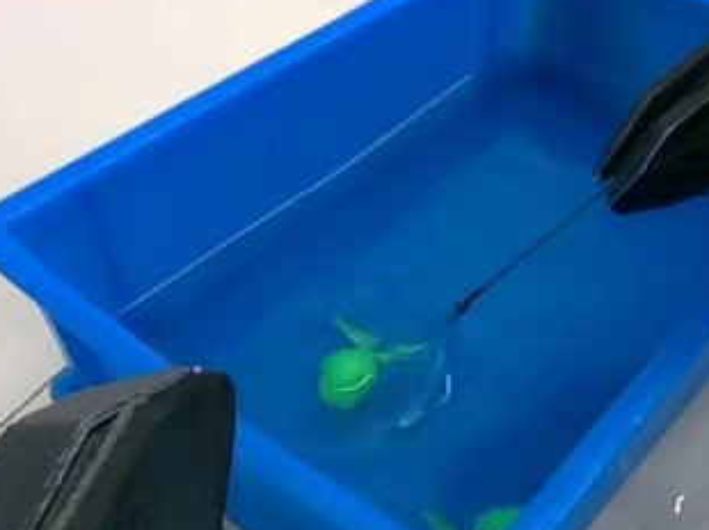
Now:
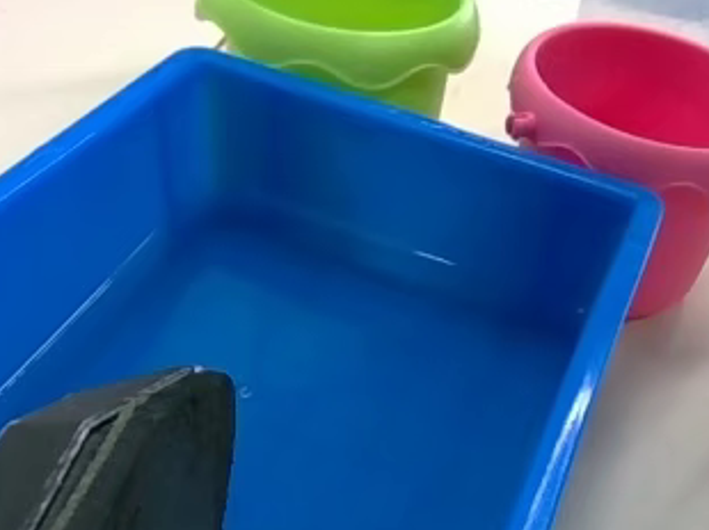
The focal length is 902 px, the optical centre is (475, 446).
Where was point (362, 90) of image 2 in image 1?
out of view
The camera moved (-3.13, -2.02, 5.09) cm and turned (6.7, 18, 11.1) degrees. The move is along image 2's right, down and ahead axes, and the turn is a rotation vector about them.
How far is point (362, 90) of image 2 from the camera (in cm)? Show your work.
Same point in image 1: out of view, so can't triangulate
Depth by eye ≈ 33.7 cm
